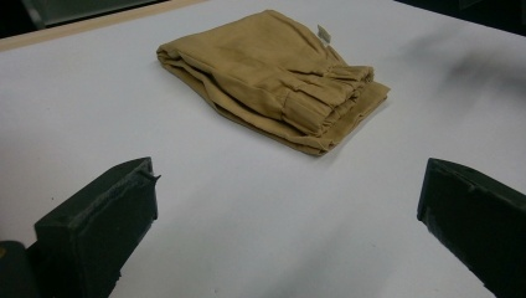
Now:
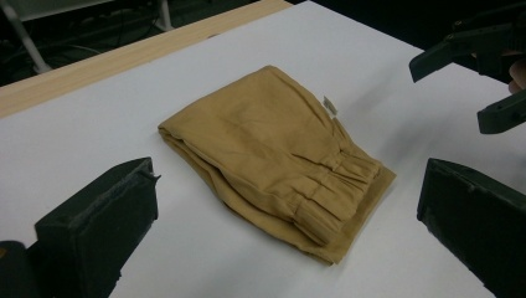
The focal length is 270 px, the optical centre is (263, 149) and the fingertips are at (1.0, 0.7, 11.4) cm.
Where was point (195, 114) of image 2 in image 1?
[192, 39]
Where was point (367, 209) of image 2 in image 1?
[360, 113]
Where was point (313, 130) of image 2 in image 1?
[306, 56]
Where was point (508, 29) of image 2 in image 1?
out of view
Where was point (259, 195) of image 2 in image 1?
[249, 91]
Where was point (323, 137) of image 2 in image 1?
[316, 59]
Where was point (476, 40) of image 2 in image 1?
out of view
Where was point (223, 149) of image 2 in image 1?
[216, 59]
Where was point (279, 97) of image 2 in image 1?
[275, 32]
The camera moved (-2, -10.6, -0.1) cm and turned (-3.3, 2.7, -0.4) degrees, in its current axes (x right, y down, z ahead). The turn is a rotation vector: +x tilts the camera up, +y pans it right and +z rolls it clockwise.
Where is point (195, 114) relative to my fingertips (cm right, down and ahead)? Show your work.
In image 1: (192, 39)
Lens distortion: small
Without the rotation = (192, 39) rotated by (3.3, -2.7, 0.4) degrees = (177, 18)
Shift in y = 18 − 114 = -96 px
Pixels from centre = 18 − 149 = -131 px
Depth = (focal length × move down − pixels from centre × move ahead) / shift = (270 × (-10.6) − (-131) × (-0.1)) / (-96) = (-2862 − 13.1) / (-96) = -2875.1 / (-96) = 29.9 cm
Right of the camera = (x − centre x) × depth / focal length = (195 − 263) × 29.9 / 270 = -7.5 cm
Down from the camera = (y − centre y) × depth / focal length = (114 − 149) × 29.9 / 270 = -3.9 cm
From the fingertips = (right, down, depth) − fingertips = (-7.5, -3.9, 29.9) − (1.0, 0.7, 11.4) = (-8.5, -4.6, 18.5) cm
Would the fingertips close on that exact spot? no
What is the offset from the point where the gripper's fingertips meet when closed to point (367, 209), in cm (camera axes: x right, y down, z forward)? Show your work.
In image 1: (360, 113)
Lens distortion: small
Without the rotation = (360, 113) rotated by (3.3, -2.7, 0.4) degrees = (347, 98)
Shift in y = 98 − 209 = -111 px
Pixels from centre = 98 − 149 = -51 px
Depth = (focal length × move down − pixels from centre × move ahead) / shift = (270 × (-10.6) − (-51) × (-0.1)) / (-111) = (-2862 − 5.1) / (-111) = -2867.1 / (-111) = 25.8 cm
Right of the camera = (x − centre x) × depth / focal length = (367 − 263) × 25.8 / 270 = 9.9 cm
Down from the camera = (y − centre y) × depth / focal length = (209 − 149) × 25.8 / 270 = 5.7 cm
From the fingertips = (right, down, depth) − fingertips = (9.9, 5.7, 25.8) − (1.0, 0.7, 11.4) = (8.9, 5.0, 14.4) cm
Would the fingertips close on that exact spot? no
